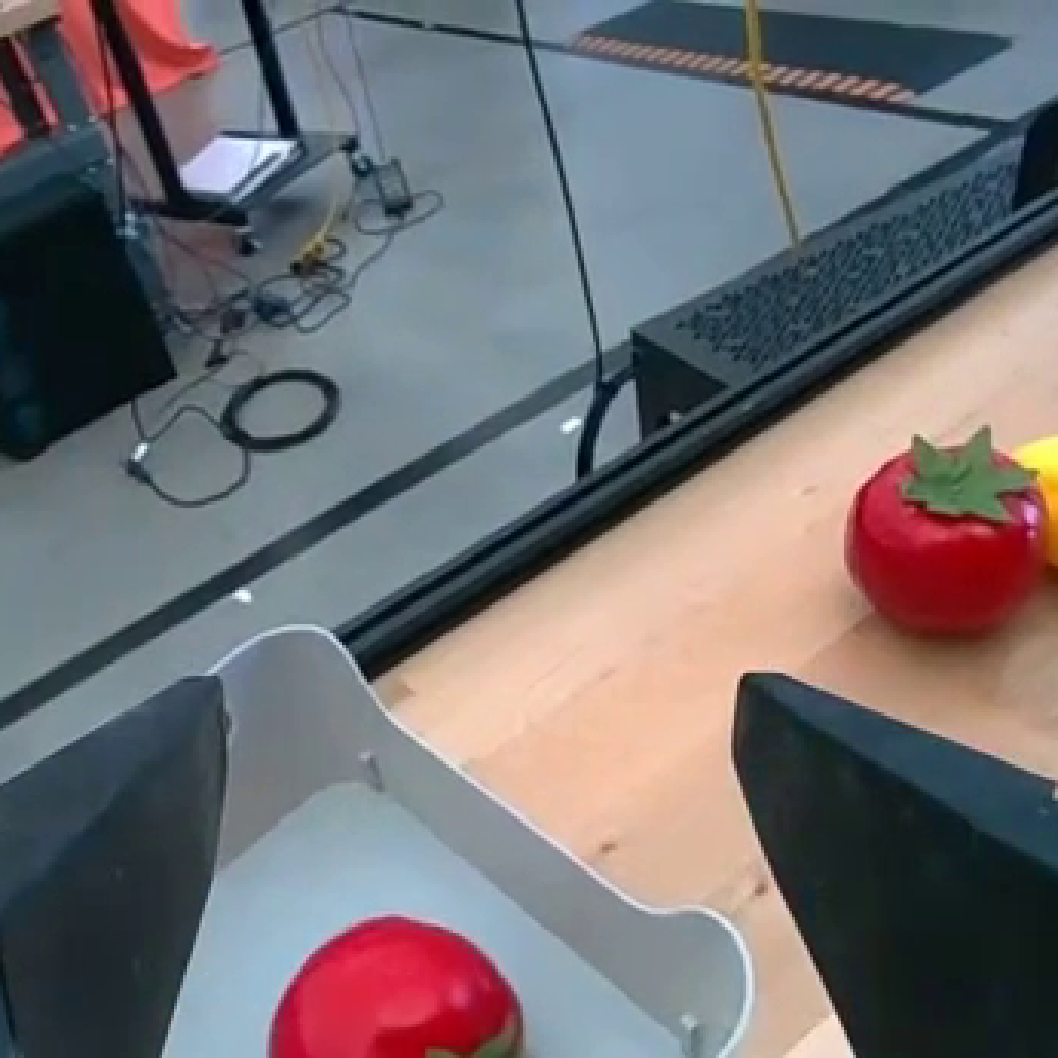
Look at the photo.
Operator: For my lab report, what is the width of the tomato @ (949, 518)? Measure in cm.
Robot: 7 cm
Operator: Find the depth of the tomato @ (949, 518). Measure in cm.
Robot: 34 cm
